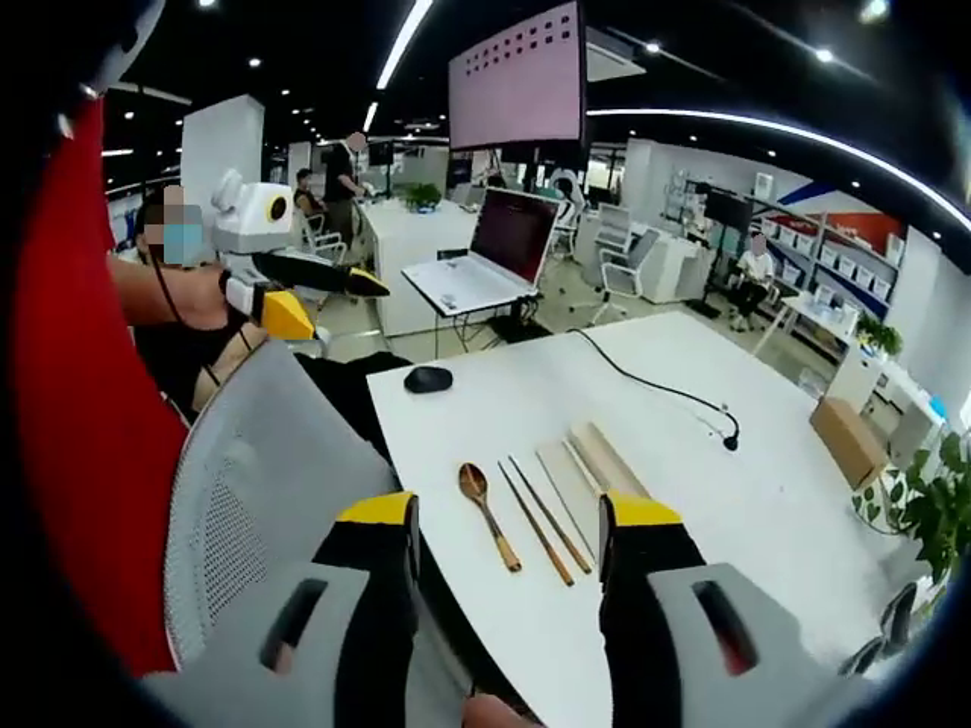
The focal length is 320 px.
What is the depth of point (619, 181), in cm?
479.5
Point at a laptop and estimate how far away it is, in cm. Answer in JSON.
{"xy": [501, 269], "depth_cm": 89.8}
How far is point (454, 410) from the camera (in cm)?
59.0
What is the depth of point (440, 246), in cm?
223.6
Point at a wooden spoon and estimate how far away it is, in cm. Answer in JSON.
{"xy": [474, 486], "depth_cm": 43.0}
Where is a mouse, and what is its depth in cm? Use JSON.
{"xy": [422, 379], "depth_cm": 62.2}
